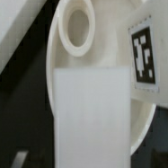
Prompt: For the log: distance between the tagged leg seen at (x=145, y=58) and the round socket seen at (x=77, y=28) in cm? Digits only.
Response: 8.0

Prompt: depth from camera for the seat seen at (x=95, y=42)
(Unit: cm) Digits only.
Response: 14.8

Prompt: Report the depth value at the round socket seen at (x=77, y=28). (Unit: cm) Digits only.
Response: 15.0

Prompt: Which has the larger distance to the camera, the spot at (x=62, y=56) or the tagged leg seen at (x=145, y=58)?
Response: spot at (x=62, y=56)

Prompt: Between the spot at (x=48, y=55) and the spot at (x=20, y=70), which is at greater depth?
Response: spot at (x=20, y=70)

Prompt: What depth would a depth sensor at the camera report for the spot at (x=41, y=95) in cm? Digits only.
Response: 15.9

